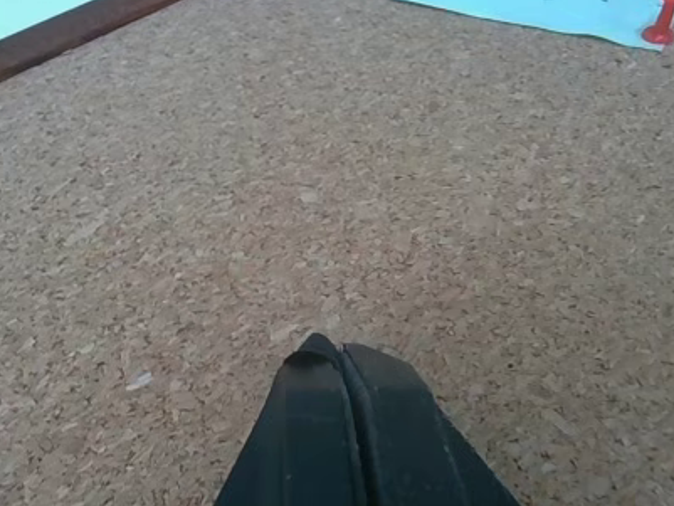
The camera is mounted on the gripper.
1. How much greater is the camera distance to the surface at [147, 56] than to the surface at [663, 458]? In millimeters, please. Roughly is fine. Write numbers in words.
Eighty-seven millimetres.
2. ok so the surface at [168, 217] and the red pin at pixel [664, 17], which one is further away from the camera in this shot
The red pin at pixel [664, 17].
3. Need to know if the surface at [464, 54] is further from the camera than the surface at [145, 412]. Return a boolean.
True
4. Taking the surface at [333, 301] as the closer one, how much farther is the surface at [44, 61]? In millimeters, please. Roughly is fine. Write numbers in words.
Sixty-five millimetres.
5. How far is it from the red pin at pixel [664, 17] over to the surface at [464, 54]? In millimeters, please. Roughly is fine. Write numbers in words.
Fifty-two millimetres.
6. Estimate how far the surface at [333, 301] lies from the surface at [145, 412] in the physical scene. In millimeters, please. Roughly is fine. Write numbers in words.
Thirty-eight millimetres.
